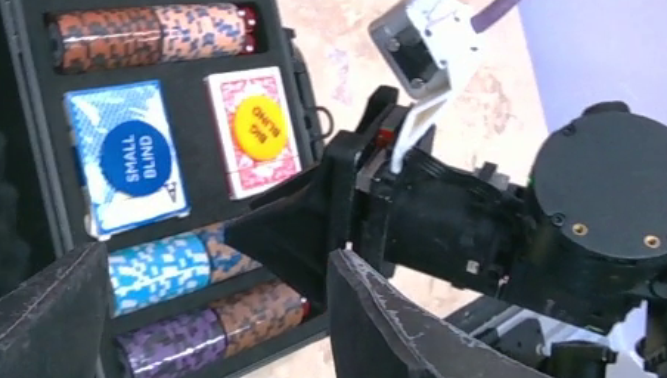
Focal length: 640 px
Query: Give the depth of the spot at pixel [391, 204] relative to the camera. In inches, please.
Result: 12.1 inches.
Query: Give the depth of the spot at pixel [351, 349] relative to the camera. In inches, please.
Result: 4.6 inches.
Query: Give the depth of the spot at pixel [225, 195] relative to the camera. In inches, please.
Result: 17.6 inches.
